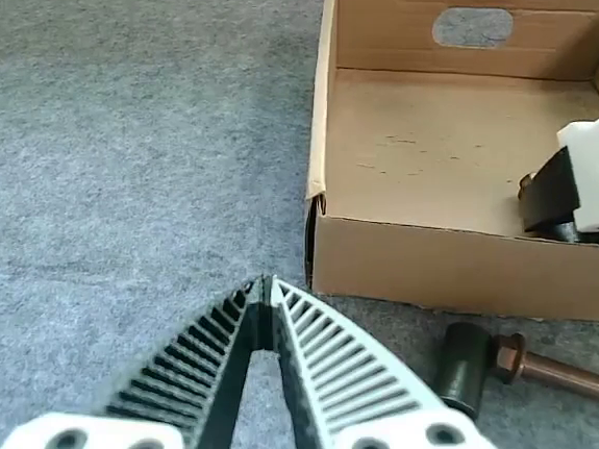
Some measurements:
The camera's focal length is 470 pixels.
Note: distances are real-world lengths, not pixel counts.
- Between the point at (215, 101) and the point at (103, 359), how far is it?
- 16.1 centimeters
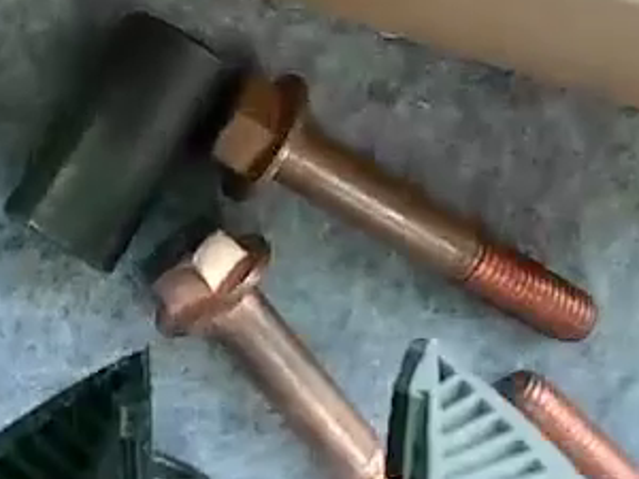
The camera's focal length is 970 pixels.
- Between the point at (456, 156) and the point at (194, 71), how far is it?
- 4.7 centimeters
